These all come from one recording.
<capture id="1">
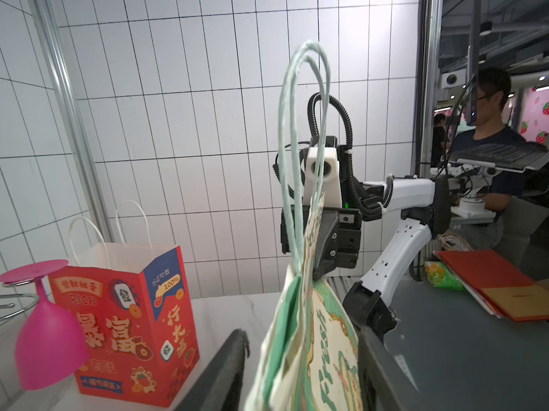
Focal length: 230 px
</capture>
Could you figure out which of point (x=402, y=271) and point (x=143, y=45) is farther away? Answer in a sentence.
Between point (x=402, y=271) and point (x=143, y=45), the greater distance from the camera belongs to point (x=143, y=45).
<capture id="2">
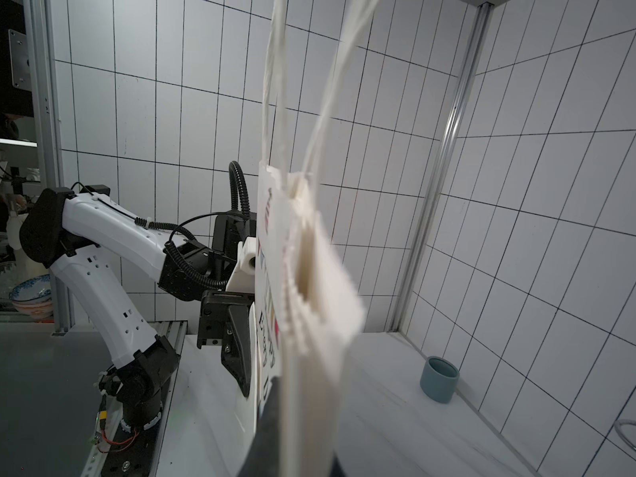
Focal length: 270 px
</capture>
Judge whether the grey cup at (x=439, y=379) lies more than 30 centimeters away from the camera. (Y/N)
Y
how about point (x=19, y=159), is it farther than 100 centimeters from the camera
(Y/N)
N
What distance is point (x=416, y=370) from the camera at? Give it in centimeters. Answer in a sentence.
Measured from the camera, point (x=416, y=370) is 78.0 centimeters away.
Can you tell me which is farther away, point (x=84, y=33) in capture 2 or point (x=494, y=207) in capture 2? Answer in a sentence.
Seen from the camera, of point (x=84, y=33) in capture 2 and point (x=494, y=207) in capture 2 the further one is point (x=494, y=207) in capture 2.
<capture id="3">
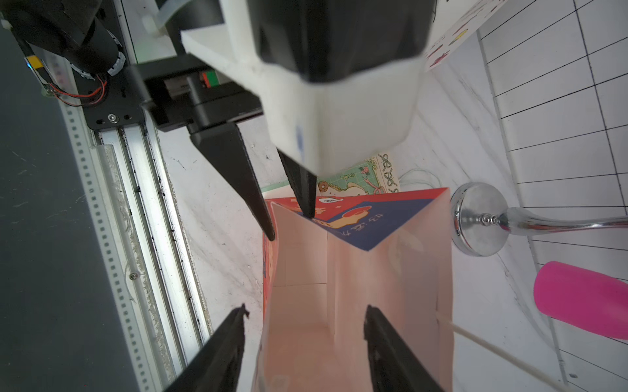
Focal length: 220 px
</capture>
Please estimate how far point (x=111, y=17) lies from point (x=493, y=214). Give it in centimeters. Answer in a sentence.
The estimated distance from point (x=493, y=214) to point (x=111, y=17) is 73.2 centimeters.
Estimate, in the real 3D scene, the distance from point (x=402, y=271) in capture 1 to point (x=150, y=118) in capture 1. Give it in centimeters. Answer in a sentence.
Between point (x=402, y=271) in capture 1 and point (x=150, y=118) in capture 1, the distance is 75.9 centimeters.
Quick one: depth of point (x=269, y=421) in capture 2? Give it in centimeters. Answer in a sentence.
Point (x=269, y=421) in capture 2 sits 7.0 centimeters from the camera.
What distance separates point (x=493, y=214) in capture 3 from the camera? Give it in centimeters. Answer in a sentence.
Point (x=493, y=214) in capture 3 is at a depth of 44.7 centimeters.
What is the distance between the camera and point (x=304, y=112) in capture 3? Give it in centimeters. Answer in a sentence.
The distance from the camera to point (x=304, y=112) in capture 3 is 4.7 centimeters.
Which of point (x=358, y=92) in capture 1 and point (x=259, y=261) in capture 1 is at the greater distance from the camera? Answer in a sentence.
Checking point (x=358, y=92) in capture 1 against point (x=259, y=261) in capture 1, the farther from the camera turns out to be point (x=259, y=261) in capture 1.
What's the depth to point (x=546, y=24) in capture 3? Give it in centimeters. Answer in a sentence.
Point (x=546, y=24) in capture 3 sits 42.4 centimeters from the camera.
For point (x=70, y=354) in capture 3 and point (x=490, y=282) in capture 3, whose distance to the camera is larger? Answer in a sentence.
Between point (x=490, y=282) in capture 3 and point (x=70, y=354) in capture 3, the one that lies farther from the camera is point (x=490, y=282) in capture 3.
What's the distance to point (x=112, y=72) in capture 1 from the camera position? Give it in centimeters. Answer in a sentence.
The distance from the camera to point (x=112, y=72) in capture 1 is 66.8 centimeters.
